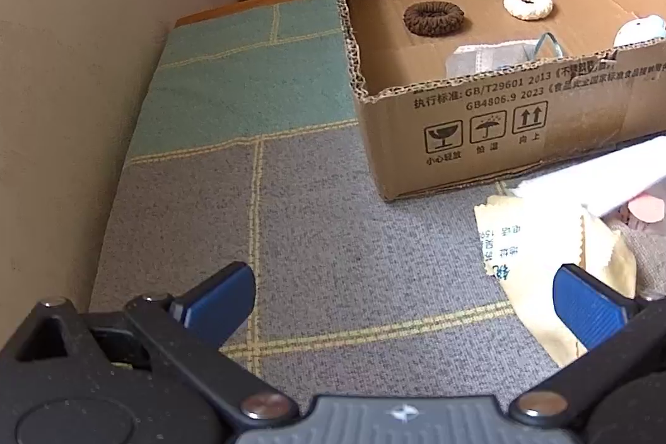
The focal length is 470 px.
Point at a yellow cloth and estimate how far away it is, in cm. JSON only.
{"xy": [538, 251], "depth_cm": 20.7}
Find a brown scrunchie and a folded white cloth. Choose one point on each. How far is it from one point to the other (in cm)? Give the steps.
Brown scrunchie: at (434, 17), depth ≈ 35.3 cm
Folded white cloth: at (612, 167), depth ≈ 22.9 cm
Difference in the image plane ≈ 14.2 cm
Depth difference = 35.3 - 22.9 = 12.4 cm
Straight-line distance = √(difference in the image plane² + depth difference²) = √(14.2² + 12.4²) = 18.9 cm
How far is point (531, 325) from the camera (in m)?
0.202
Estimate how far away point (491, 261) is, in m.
0.227
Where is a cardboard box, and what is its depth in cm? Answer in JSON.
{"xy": [535, 124], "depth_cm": 24.9}
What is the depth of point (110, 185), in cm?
30.4
